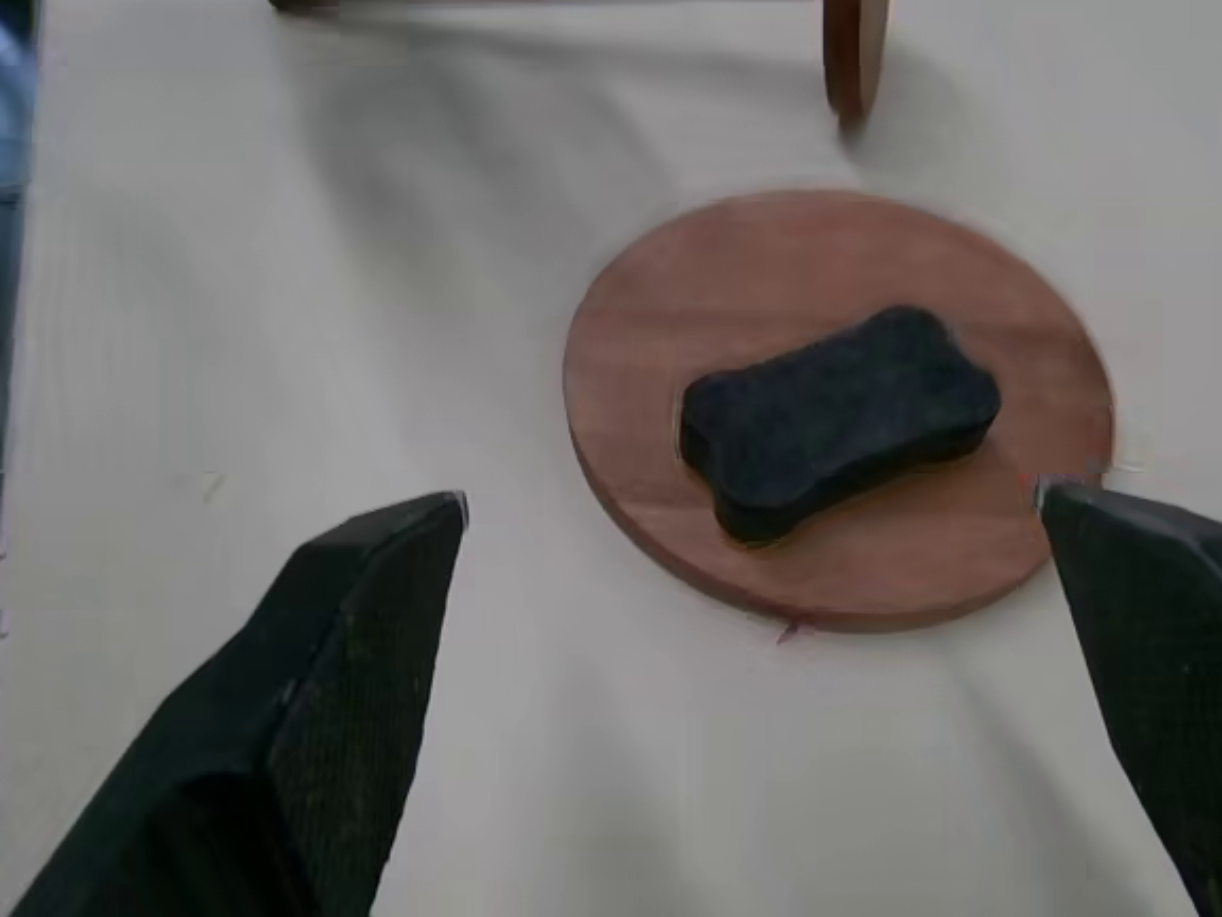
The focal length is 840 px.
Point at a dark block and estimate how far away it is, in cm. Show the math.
Location: (790, 434)
Edges: (702, 474), (966, 357)
Size in the image = sqrt((966 - 702)^2 + (474 - 357)^2) = 289 px
True size: about 6.8 cm
Depth = focal length * true size / size in the image = 840 * 6.8 / 289 = 19.8 cm
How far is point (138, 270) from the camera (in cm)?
24.8
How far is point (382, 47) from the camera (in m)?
0.32
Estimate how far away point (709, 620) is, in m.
0.18
